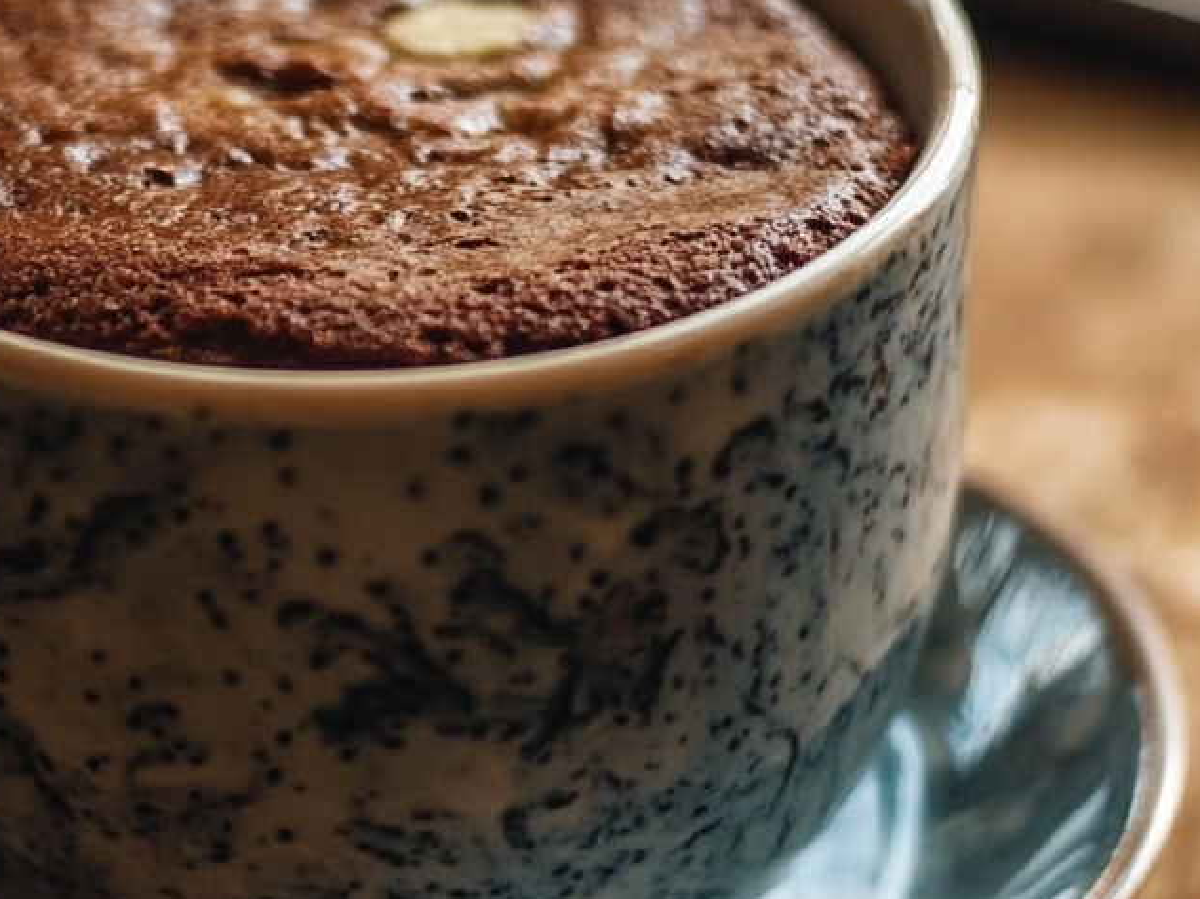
A string stretched from the mug seen at (284, 551) to the white chocolate chunk seen at (461, 27) would measure 6.6 centimetres.
